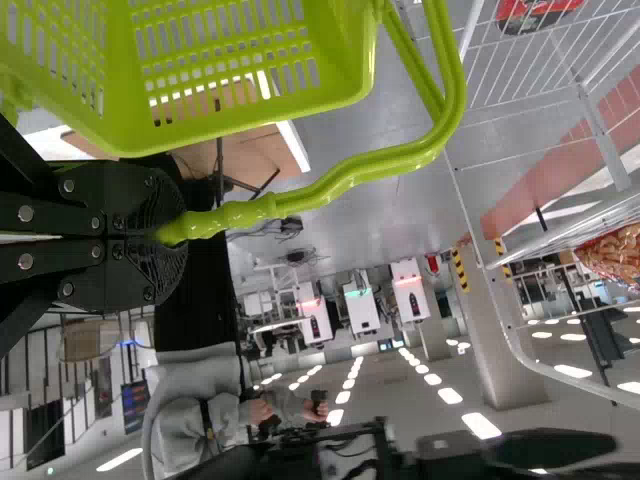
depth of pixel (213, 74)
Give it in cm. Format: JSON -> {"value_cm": 35.3}
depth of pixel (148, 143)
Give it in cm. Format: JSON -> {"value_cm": 33.9}
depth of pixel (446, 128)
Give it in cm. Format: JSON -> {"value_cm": 20.3}
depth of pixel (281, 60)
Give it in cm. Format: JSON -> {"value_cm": 34.6}
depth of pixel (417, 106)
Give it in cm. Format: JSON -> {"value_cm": 209.2}
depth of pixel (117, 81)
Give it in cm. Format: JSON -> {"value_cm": 32.9}
